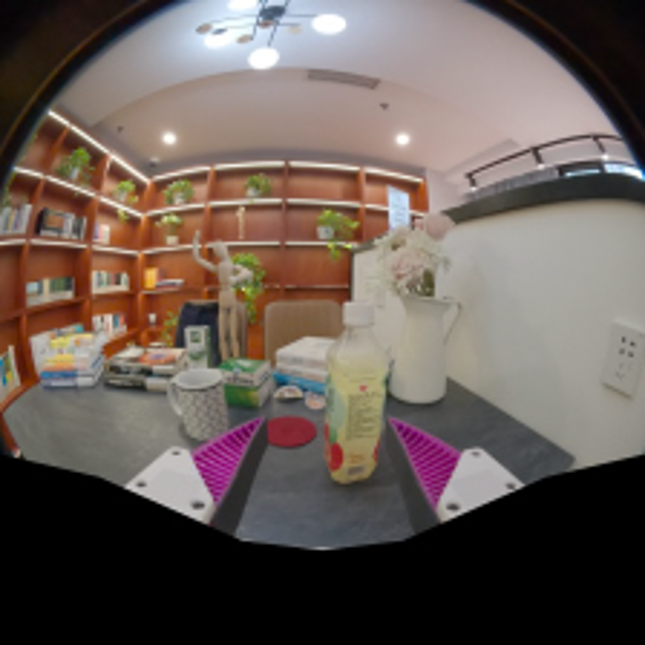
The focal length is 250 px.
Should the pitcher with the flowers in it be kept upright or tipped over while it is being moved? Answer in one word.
Upright
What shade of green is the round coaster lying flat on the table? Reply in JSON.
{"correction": "The round coaster is not green", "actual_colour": "red"}
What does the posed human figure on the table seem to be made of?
Light-coloured wood
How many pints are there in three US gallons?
There are 24 US pints in three US gallons.
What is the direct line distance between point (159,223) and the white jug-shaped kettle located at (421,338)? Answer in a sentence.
A string stretched from point (159,223) to the white jug-shaped kettle located at (421,338) would measure 10 feet.
